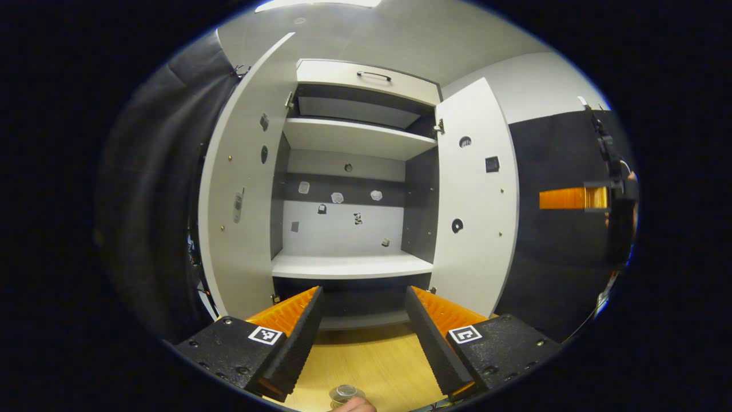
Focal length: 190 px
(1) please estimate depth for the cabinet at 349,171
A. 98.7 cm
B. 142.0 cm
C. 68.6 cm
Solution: C.
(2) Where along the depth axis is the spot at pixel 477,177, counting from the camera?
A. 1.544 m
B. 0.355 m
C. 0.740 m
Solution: B.
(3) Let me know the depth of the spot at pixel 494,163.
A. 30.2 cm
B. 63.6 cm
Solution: A.
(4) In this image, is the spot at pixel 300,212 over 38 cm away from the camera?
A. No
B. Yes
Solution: B.
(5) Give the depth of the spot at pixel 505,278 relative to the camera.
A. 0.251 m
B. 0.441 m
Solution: A.
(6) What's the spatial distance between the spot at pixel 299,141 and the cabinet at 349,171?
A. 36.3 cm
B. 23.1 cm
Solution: B.
